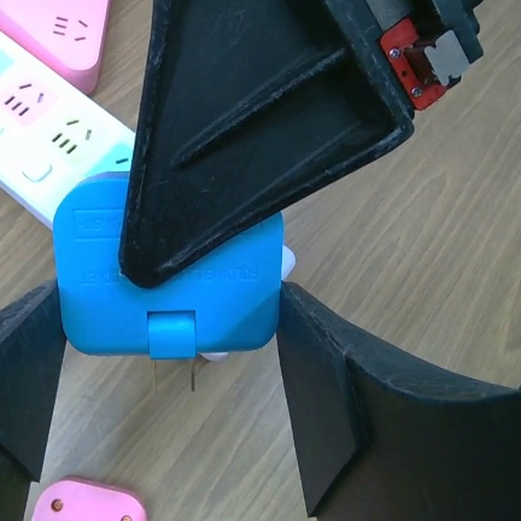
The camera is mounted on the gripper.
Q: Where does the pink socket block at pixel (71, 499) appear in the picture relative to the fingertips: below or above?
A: below
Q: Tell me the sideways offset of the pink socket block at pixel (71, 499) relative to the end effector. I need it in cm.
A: left by 5.5 cm
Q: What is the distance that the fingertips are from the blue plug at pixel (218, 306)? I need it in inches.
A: 0.8 in
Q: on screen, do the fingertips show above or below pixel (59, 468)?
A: above
